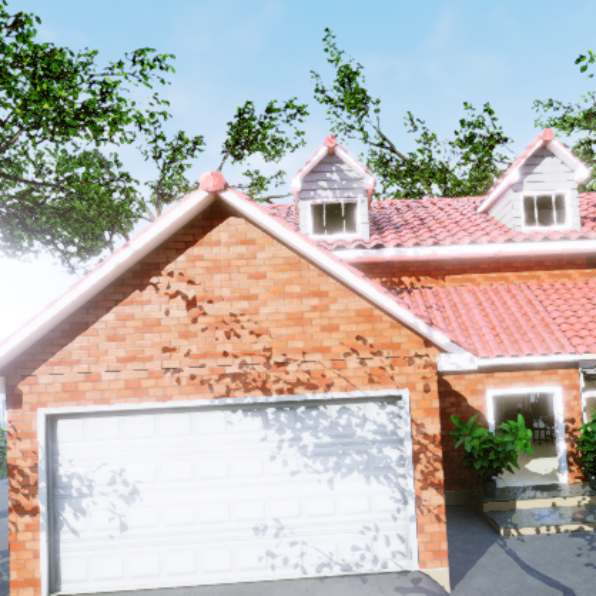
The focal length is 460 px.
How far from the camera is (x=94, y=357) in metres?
6.72

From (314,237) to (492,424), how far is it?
6.79 metres

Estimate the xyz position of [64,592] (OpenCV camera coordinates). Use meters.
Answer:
(-3.19, 4.08, 6.30)

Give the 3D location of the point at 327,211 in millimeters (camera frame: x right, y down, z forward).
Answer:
(896, -2390, 13297)

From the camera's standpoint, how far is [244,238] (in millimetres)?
6824

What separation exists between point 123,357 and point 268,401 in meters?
2.13

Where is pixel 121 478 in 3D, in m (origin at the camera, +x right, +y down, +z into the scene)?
(-2.46, 2.57, 6.53)

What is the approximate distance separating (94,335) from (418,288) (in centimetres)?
842

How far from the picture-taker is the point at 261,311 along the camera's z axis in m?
6.64

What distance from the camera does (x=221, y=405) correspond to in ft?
21.6

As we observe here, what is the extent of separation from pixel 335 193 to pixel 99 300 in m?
7.90

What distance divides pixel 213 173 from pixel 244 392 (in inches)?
120

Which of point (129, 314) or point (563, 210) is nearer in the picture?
point (129, 314)

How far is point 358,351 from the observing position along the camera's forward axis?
6433 millimetres

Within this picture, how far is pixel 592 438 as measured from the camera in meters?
8.56

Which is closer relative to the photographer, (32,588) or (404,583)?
(404,583)

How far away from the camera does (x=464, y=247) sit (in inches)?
470

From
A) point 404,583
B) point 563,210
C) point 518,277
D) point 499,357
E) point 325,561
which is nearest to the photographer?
point 404,583

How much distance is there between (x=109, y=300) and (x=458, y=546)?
693cm

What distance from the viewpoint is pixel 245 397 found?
644 cm

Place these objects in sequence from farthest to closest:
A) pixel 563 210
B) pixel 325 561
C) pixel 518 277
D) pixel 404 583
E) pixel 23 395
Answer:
pixel 563 210
pixel 518 277
pixel 23 395
pixel 325 561
pixel 404 583

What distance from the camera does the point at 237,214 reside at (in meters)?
6.89
